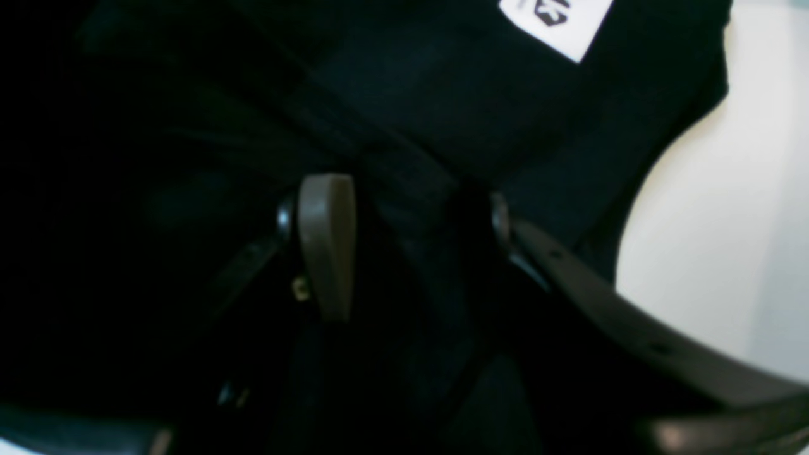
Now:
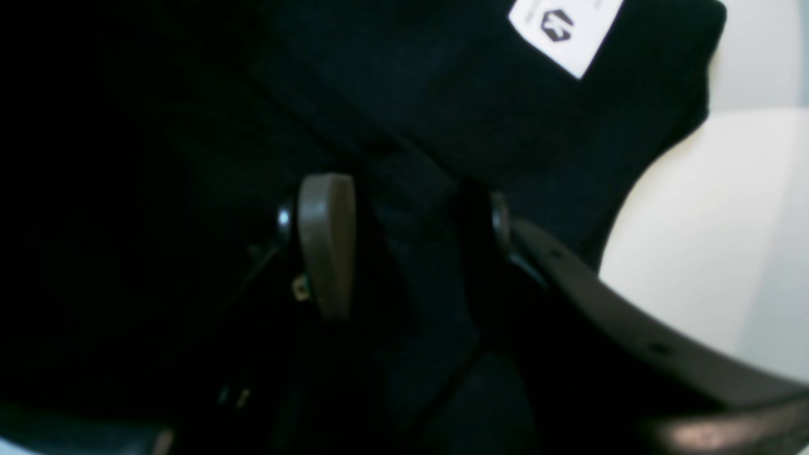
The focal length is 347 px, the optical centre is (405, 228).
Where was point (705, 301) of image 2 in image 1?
[728, 206]
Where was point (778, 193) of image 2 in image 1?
[801, 81]
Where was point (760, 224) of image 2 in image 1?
[783, 116]
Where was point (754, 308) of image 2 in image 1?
[787, 210]
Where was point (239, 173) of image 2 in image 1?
[217, 102]
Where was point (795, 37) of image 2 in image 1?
out of view
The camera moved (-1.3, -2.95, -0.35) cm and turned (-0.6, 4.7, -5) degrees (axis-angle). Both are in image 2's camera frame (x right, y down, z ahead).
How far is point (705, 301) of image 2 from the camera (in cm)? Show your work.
Match in image 1: (728, 206)
Lens distortion: small
With the camera's turn undone = (728, 206) rotated by (0.6, -4.7, 5) degrees = (679, 229)
Shift in y = 229 - 301 = -72 px
Pixels from centre = 229 - 228 = 1 px
Depth = (focal length * move down - pixels from centre * move ahead) / shift = (347 * (-2.95) - 1 * (-0.35)) / (-72) = (-1023.65 - (-0.35)) / (-72) = -1023.3 / (-72) = 14.2 cm
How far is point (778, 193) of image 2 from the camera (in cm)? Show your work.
Match in image 1: (801, 81)
Lens distortion: too large to triangulate
Depth by eye: about 14.3 cm
